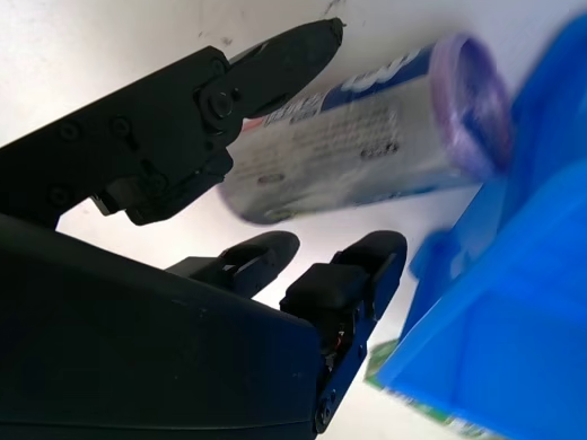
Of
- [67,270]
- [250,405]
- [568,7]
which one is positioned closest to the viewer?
[67,270]

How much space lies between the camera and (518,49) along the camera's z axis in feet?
0.489

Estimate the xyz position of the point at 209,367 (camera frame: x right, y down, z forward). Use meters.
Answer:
(-0.013, 0.023, 0.070)

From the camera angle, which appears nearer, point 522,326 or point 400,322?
point 522,326

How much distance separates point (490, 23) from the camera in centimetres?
14.7

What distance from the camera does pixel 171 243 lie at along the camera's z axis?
338 millimetres

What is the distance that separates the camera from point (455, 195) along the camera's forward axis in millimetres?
196

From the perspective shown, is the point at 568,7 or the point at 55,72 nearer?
the point at 568,7

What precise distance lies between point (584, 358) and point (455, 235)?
8.5 centimetres

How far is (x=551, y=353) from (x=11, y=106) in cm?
34.8

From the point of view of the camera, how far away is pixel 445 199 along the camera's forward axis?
0.200 meters

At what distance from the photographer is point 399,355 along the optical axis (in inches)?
7.17

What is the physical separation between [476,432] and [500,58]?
33.8cm

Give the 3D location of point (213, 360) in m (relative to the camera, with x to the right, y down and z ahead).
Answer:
(-0.013, 0.022, 0.071)

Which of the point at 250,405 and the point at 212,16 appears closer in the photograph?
the point at 250,405

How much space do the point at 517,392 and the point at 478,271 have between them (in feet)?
0.346

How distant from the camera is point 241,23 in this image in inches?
7.18

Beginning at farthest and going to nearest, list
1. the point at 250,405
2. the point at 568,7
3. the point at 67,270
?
1. the point at 568,7
2. the point at 250,405
3. the point at 67,270

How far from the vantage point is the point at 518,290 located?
0.702ft

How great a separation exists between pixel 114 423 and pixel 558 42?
16.1 cm

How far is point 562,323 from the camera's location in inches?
8.52

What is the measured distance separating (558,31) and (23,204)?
0.520 feet

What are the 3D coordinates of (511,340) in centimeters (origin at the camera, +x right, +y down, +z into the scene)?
(10.4, 5.7, 21.3)
